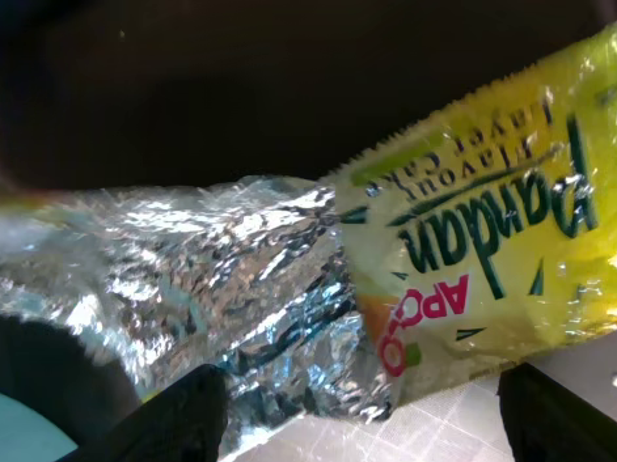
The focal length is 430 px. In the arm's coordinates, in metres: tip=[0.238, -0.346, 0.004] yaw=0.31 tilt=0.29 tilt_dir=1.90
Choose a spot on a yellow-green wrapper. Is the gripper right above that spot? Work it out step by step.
Yellow-green wrapper: at (527, 210)
Going straight down, the gripper lands at: (355, 386)
Offset right in the picture ≈ 0.033 m
Offset up in the picture ≈ 0.041 m
Picture right, in the arm's axes = (cos(yaw), sin(yaw)) = (cos(0.31), sin(0.31)) = (0.952, 0.305)
Picture up, in the arm's axes = (-sin(yaw), cos(yaw)) = (-0.305, 0.952)
Move = offset right × picture right + offset up × picture up = 0.033 × (0.952, 0.305) + 0.041 × (-0.305, 0.952) = (0.019, 0.049) m
New position = tip + move = (0.238, -0.346) + (0.019, 0.049) = (0.257, -0.297) m
Distance to move = √(0.019² + 0.049²) = 0.053 m
Lined up (within 0.02 m)? 0.053 ≥ 0.02, so no
